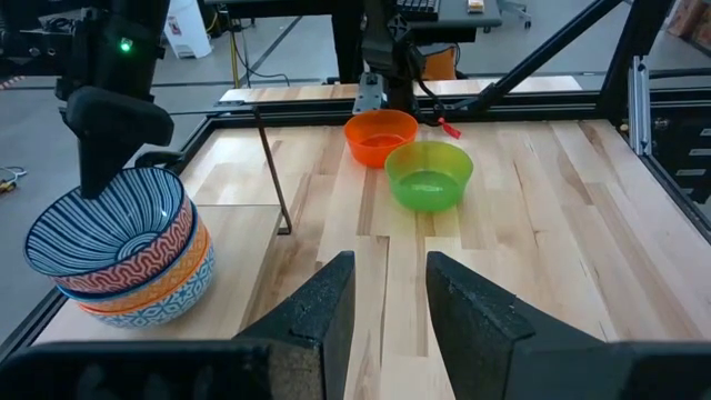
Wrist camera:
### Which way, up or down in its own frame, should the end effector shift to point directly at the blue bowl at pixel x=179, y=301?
Down.

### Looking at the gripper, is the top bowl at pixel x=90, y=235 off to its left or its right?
Left.

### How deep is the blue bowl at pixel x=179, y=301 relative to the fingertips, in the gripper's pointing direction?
0.166 m.

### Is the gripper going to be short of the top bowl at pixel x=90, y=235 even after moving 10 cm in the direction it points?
Yes.

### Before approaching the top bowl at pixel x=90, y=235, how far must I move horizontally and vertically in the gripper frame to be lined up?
Left: 0.255 m / down: 0.081 m.

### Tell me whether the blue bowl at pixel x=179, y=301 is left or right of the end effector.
Left.

